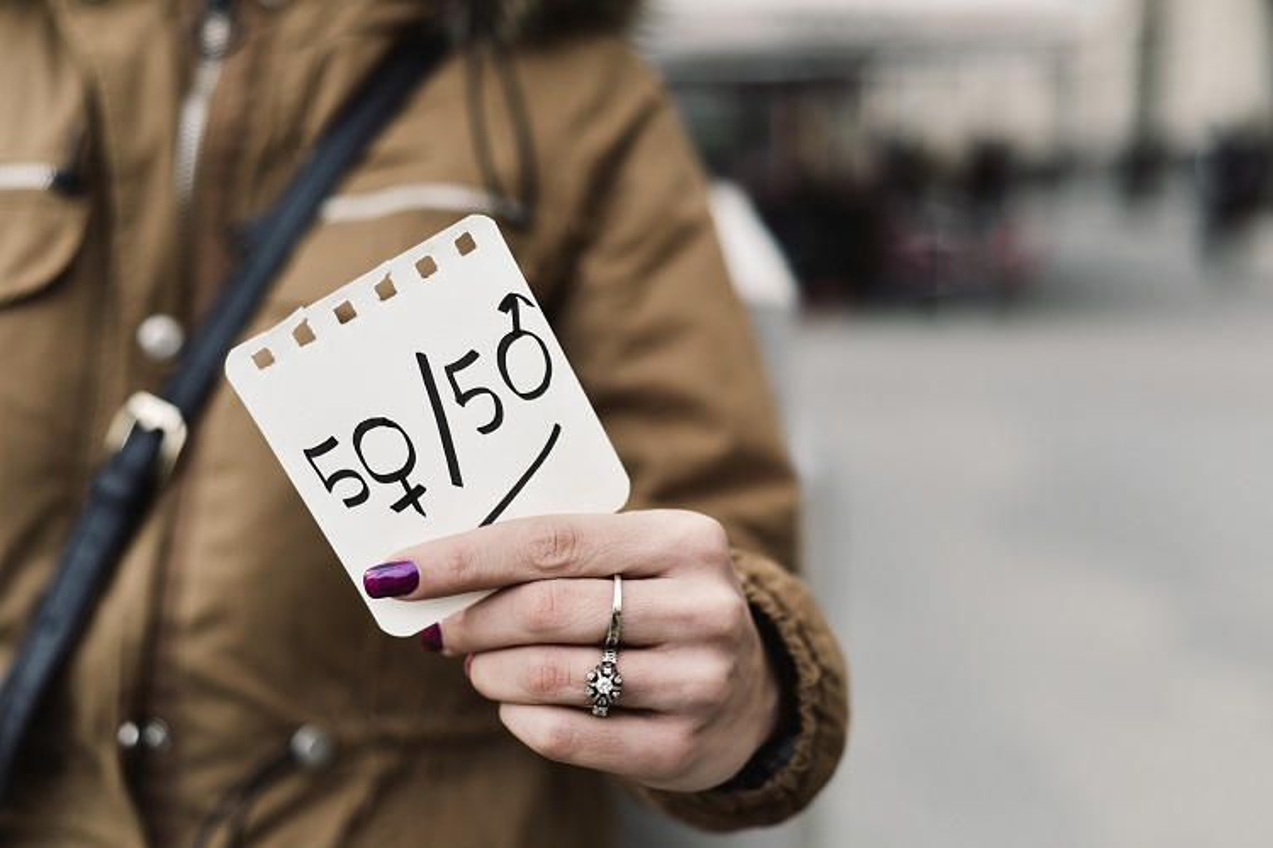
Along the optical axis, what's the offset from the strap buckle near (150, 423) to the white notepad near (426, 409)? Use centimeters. -9.4 cm, approximately.
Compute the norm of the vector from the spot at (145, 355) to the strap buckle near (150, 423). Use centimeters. Around 2.8 cm.
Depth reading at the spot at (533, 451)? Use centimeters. Looks like 51.8 cm.
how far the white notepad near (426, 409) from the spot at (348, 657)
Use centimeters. Approximately 13.0 cm.
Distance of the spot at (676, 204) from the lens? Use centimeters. Its depth is about 65.3 cm.
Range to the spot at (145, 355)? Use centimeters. The camera is 62.3 cm from the spot at (145, 355).
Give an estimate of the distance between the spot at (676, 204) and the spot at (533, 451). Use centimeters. 16.1 cm or so.
